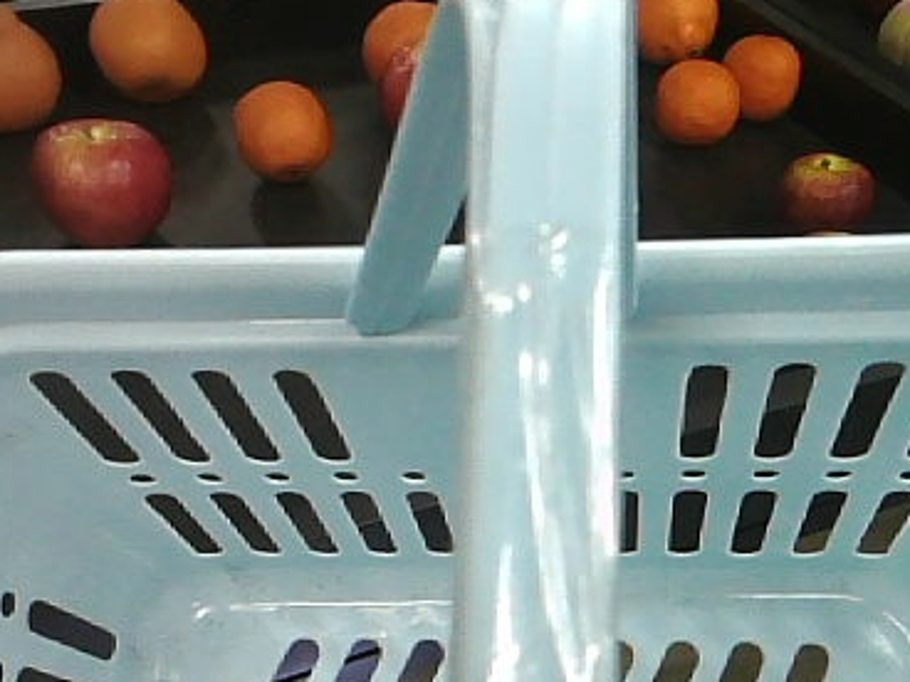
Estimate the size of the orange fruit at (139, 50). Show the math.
Actual size ≈ 8.5 cm
Opposite edges: (110, 80), (184, 7)
Size in pixels = √((184 − 110)² + (80 − 7)²) = 104 px
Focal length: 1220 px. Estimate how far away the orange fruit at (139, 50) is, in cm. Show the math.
Depth = focal length × actual size / size in pixels = 1220 × 8.5 / 104 = 99.7 cm
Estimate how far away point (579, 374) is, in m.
0.096
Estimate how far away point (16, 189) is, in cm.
93.4
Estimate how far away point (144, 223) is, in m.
0.856
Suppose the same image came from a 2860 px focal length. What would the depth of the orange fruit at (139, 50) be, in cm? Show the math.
Depth = focal length × actual size / size in pixels = 2860 × 8.5 / 104 = 233.8 cm
